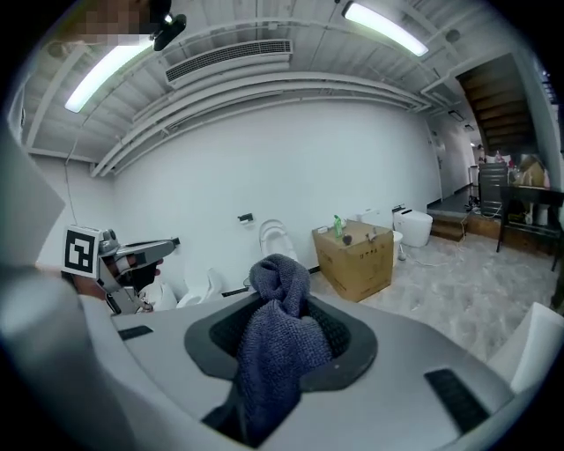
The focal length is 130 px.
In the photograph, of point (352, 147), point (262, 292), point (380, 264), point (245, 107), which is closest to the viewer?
point (262, 292)

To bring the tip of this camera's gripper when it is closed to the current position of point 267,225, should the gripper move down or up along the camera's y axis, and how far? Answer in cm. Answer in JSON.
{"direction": "up", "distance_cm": 8.2}

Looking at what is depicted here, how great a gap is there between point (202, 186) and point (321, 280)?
2.00 meters

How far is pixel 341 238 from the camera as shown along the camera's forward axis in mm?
1239

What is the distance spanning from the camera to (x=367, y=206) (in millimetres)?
1839

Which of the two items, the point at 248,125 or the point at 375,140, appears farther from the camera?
the point at 375,140

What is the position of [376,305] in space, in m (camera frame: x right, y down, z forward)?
(0.894, 0.740, 1.012)

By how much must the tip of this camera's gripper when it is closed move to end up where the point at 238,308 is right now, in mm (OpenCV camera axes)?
(-21, -2, -32)

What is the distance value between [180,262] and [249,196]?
1423mm

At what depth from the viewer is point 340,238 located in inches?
49.08

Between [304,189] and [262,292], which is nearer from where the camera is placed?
[262,292]

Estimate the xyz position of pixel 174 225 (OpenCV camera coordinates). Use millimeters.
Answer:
(-1505, -37, 1567)

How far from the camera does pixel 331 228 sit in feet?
5.33

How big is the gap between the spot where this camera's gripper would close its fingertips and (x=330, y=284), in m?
1.69

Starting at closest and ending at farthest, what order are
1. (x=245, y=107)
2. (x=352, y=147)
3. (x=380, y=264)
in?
(x=380, y=264), (x=245, y=107), (x=352, y=147)

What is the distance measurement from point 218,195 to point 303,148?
1.26 metres

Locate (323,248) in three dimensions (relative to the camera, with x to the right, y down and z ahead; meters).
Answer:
(0.467, 0.242, 1.476)

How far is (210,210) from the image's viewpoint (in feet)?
5.25

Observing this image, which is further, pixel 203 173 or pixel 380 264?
pixel 203 173

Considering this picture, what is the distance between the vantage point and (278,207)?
1.70 meters

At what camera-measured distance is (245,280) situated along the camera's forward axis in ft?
5.69

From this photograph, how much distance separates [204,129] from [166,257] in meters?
1.92

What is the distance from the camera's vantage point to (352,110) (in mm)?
1563

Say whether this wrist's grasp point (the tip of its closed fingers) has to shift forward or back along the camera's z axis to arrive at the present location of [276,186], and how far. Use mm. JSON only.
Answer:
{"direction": "forward", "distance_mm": 1545}

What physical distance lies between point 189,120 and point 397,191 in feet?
11.16

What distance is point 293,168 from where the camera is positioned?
5.375 feet

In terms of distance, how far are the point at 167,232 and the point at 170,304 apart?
3.306 feet
